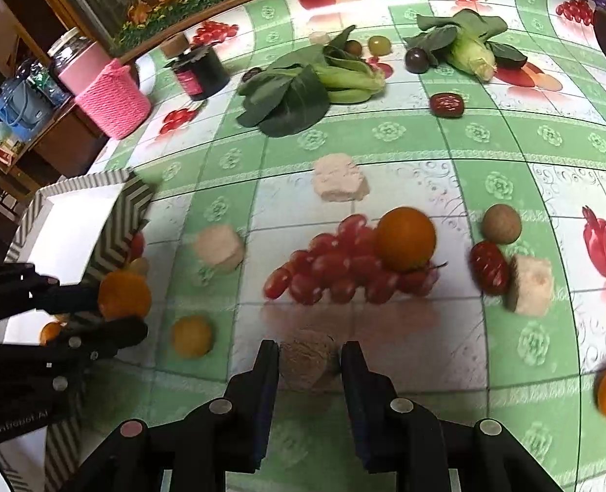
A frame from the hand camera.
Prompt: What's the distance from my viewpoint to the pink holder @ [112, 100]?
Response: 30.0 centimetres

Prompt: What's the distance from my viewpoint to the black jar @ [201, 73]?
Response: 29.1 centimetres

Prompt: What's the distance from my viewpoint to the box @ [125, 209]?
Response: 21.7 centimetres

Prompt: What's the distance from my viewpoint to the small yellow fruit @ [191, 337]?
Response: 15.0 centimetres

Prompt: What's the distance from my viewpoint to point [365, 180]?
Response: 17.1 centimetres

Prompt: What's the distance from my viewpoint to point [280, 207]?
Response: 19.5 centimetres

